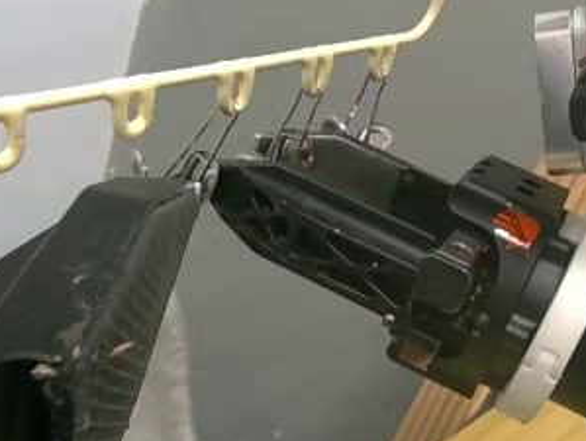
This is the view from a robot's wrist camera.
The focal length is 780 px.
Prompt: Could you estimate how far the spot at x=257, y=238 is from the camera? A rough figure will do.
Response: 20 cm

Prompt: Say the depth of the spot at x=502, y=342. A rough figure will do.
Response: 19 cm

Prompt: Please report the distance between the lens and the spot at x=488, y=298. A rough figure will do.
Response: 19 cm

Prompt: Looking at this photo, what's the depth of the spot at x=122, y=265? A rough figure will do.
Response: 8 cm

Prompt: Seen from the camera, which is farther off, the spot at x=502, y=255 or the spot at x=112, y=312?
Response: The spot at x=502, y=255

Prompt: distance the spot at x=502, y=342 and the spot at x=122, y=265
A rough figure will do.
Response: 14 cm

